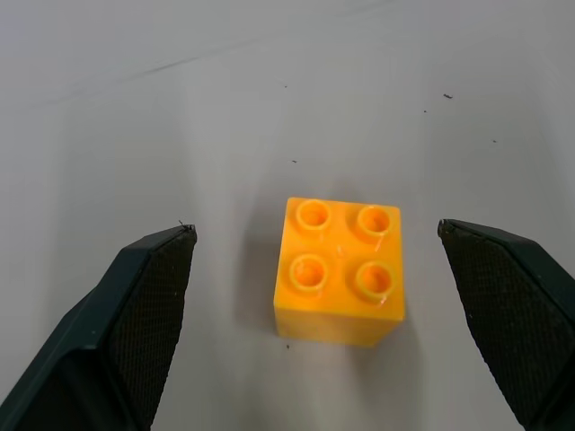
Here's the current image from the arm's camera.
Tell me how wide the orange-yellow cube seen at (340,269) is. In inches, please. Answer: 1.3 in
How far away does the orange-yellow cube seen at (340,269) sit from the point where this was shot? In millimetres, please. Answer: 94 mm
